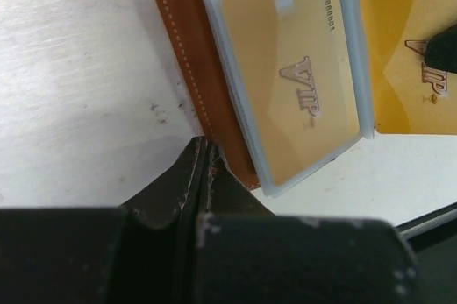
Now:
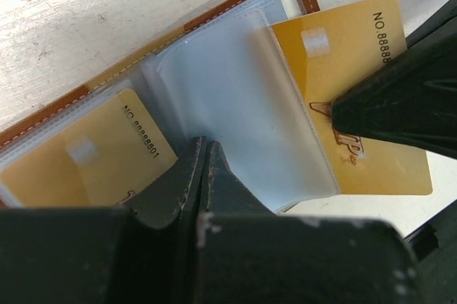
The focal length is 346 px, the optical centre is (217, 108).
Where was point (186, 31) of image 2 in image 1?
out of view
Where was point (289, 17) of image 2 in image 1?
out of view
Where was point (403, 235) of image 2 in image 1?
out of view
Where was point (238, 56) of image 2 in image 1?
out of view
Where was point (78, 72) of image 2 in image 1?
out of view
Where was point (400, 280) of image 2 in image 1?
on the gripper
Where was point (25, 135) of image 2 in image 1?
out of view
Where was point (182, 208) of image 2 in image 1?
on the gripper
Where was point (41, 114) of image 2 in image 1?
out of view
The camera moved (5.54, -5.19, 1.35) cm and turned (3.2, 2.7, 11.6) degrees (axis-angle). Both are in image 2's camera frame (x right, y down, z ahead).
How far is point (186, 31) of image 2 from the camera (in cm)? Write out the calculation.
Match in image 1: out of view, so can't triangulate
Estimated depth ~ 14.2 cm
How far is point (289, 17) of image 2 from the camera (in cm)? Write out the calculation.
Match in image 1: out of view, so can't triangulate
Estimated depth ~ 15.2 cm
